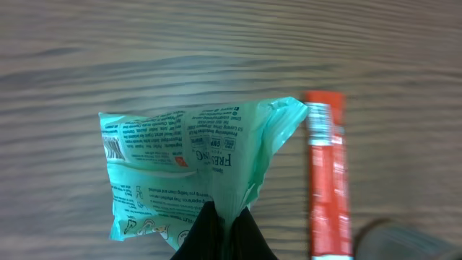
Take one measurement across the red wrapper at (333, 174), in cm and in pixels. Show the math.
Real size ≈ 2.9 cm
Edges: (311, 176), (346, 174)
Size in pixels = √((346 − 311)² + (176 − 174)²) = 35 px
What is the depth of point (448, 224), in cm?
20.7
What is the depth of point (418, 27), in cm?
21.0
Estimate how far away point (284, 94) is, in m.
0.18
